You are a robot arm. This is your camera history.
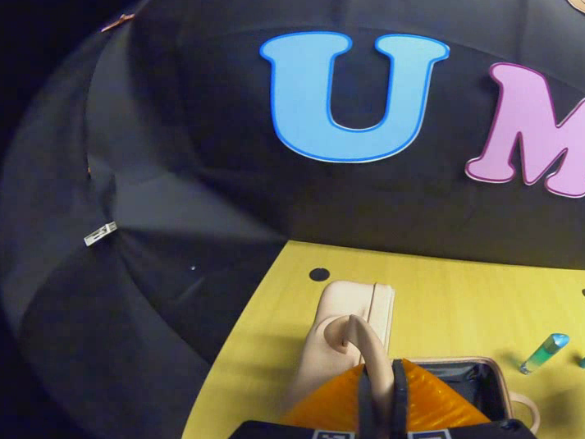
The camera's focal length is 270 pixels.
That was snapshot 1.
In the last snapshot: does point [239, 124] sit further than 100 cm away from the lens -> No
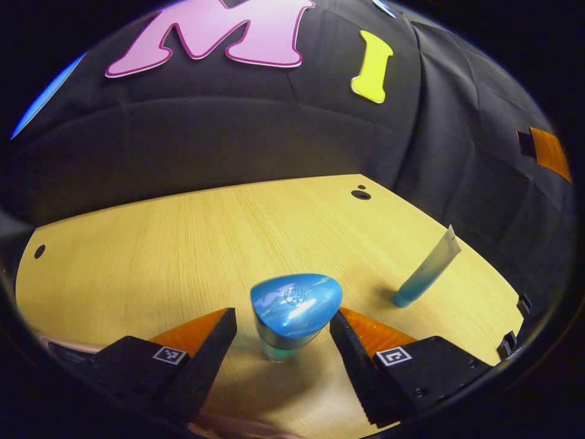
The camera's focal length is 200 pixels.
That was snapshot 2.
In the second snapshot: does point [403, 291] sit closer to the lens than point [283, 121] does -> Yes
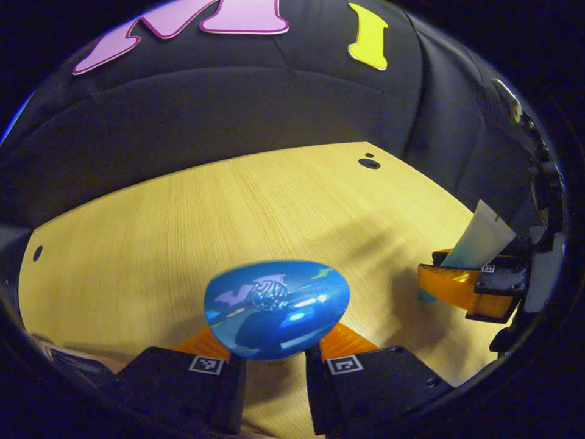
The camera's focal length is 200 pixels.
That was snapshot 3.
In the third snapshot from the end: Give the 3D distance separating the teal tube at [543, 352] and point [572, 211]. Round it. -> 41 cm
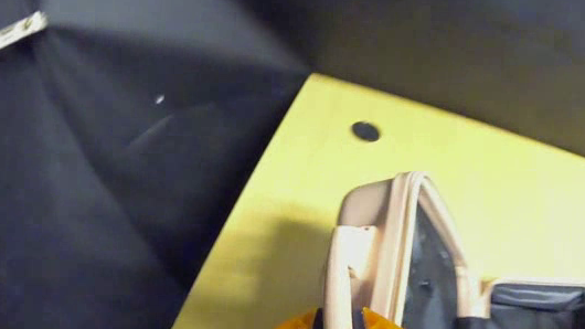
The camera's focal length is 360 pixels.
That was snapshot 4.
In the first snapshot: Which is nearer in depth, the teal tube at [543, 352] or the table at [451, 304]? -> The teal tube
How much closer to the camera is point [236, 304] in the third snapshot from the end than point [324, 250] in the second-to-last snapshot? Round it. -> 4 cm
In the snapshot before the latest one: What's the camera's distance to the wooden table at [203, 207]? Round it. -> 30 cm
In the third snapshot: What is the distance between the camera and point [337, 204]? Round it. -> 33 cm
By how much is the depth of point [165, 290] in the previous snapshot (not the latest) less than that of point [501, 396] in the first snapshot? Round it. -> 3 cm
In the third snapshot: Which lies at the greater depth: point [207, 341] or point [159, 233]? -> Point [159, 233]
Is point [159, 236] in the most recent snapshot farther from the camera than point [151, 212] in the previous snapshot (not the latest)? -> Yes
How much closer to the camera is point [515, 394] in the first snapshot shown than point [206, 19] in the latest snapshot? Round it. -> 31 cm
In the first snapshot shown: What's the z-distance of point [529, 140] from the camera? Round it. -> 34 cm
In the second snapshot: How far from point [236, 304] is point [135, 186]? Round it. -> 35 cm
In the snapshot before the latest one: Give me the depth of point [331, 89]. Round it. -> 32 cm
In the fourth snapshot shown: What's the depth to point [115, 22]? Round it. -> 47 cm
